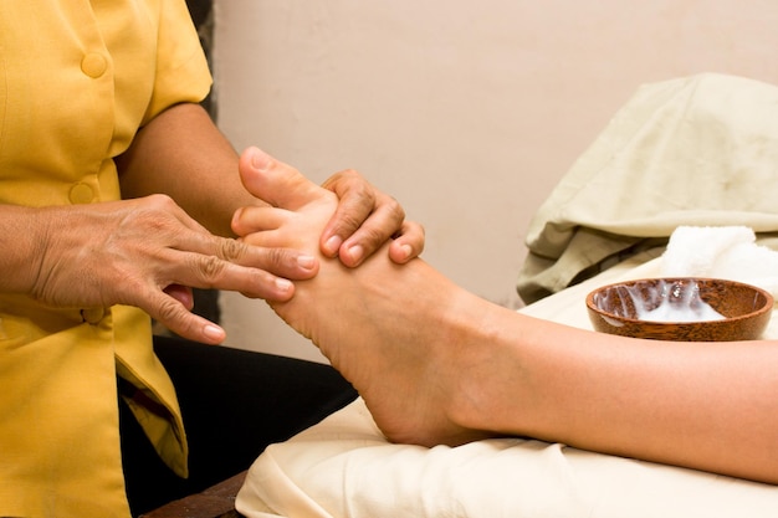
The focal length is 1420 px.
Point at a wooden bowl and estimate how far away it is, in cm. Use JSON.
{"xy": [681, 309], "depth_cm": 101.8}
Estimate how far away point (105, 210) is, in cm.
94.1
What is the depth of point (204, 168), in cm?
112.2
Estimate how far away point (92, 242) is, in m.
0.928
